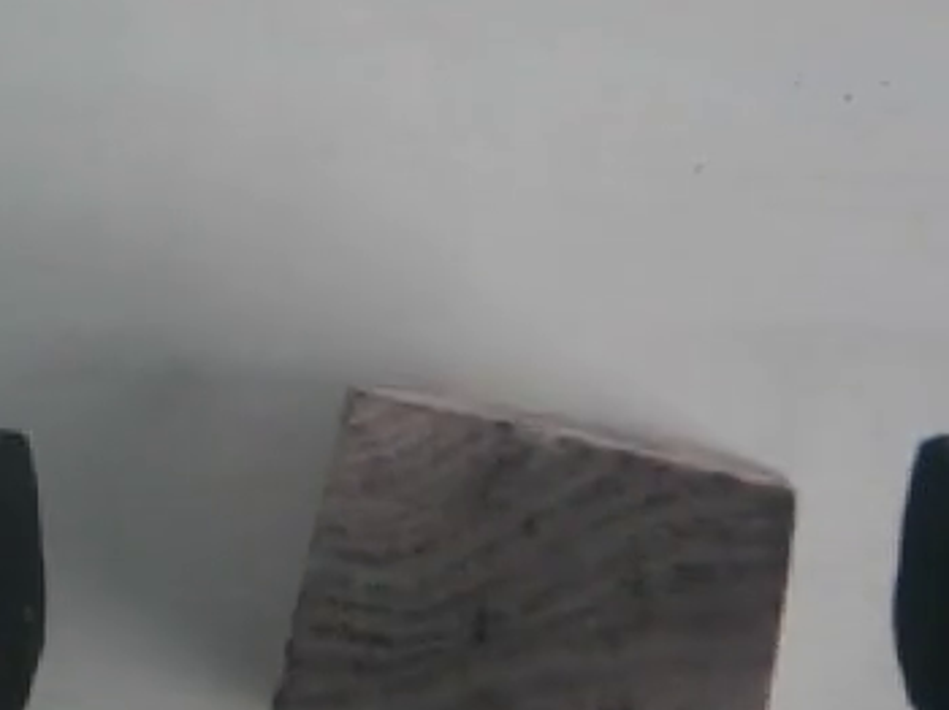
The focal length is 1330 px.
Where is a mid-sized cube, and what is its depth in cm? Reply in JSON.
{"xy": [530, 657], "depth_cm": 13.2}
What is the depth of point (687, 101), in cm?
19.1
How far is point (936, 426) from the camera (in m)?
0.18
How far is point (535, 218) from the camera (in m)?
0.19
